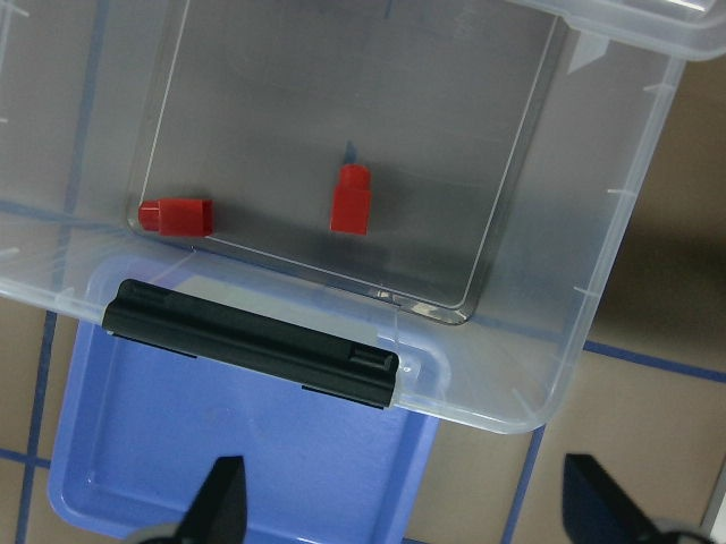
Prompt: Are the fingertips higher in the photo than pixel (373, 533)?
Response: Yes.

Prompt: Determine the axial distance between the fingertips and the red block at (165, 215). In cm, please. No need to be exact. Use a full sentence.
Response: The fingertips would draw level with the red block at (165, 215) after a forward move of 29 cm.

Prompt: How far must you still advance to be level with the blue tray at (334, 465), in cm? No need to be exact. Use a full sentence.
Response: The along-axis distance from the fingertips to the blue tray at (334, 465) works out to 34 cm.

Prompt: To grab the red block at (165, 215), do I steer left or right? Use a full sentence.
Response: Measured against the claw, the red block at (165, 215) lies left.

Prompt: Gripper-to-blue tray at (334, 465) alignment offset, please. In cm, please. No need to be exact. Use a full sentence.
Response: Before approaching the blue tray at (334, 465), the arm must first move 4 cm to the left and 17 cm down.

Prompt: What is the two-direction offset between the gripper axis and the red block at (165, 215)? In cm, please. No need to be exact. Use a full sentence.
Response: The sideways and vertical offset from the gripper's axis to the red block at (165, 215) is 18 cm to the left and 8 cm up.

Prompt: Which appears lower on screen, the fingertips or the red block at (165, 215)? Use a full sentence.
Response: The fingertips are lower in the picture.

